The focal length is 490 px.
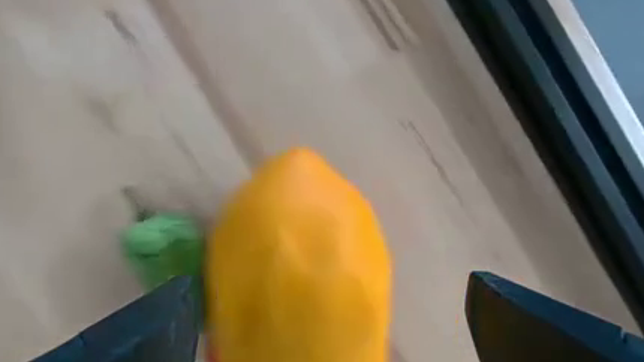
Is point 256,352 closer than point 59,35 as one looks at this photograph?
Yes

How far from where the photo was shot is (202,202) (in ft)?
0.540

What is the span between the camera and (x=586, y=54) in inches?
7.00

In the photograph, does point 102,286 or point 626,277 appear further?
point 626,277

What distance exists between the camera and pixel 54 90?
15.8cm

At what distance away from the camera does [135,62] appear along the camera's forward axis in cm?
16.4

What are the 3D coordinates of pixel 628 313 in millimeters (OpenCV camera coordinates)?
(118, 52, 191)

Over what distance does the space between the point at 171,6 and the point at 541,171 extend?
14.8 cm

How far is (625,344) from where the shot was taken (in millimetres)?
72

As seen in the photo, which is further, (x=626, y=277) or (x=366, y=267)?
(x=626, y=277)

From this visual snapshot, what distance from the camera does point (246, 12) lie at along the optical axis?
6.80 inches

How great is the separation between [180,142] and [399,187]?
7.9 cm

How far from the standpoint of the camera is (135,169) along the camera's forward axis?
161 mm

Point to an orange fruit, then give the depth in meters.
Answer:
(298, 287), 0.117 meters

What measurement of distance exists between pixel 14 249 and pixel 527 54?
185 millimetres

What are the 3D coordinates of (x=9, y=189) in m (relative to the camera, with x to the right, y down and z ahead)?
(-0.103, 0.003, 0.153)

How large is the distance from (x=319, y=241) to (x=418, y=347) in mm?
79

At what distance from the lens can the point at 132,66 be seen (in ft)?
0.537
